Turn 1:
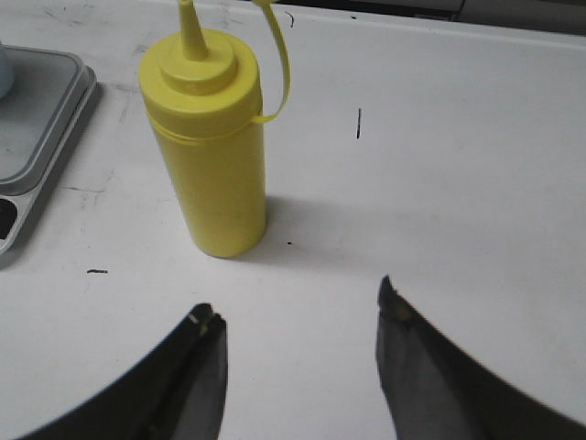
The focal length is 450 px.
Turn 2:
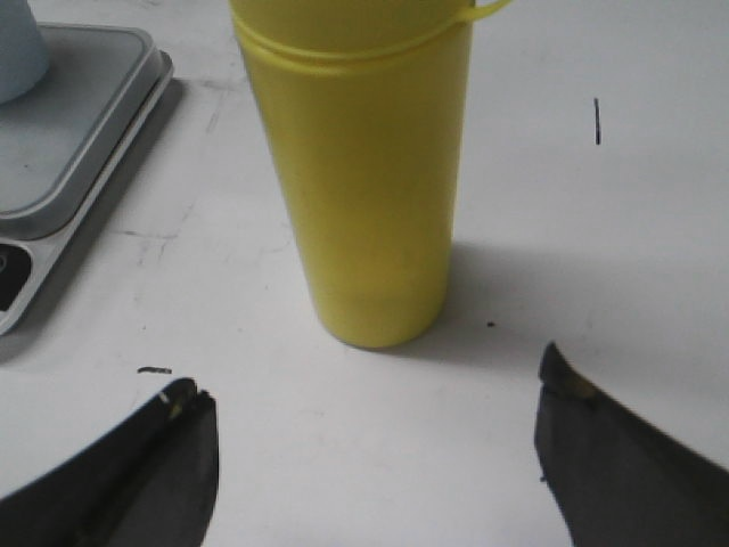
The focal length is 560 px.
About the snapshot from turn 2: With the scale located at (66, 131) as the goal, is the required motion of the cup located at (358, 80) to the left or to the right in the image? left
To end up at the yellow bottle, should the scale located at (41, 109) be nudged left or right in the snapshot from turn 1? right
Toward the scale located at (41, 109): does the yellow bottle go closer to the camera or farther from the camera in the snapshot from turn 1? farther
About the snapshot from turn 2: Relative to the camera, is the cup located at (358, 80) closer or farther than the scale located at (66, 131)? closer
